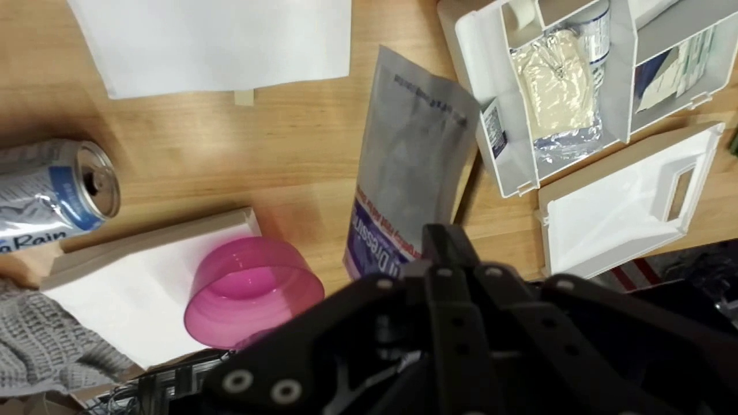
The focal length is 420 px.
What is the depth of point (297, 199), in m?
0.40
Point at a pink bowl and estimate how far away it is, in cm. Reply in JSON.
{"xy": [248, 251], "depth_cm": 34.7}
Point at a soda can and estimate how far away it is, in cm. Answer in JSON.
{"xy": [37, 190], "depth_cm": 25.6}
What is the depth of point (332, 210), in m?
0.42
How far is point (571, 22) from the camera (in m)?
0.31
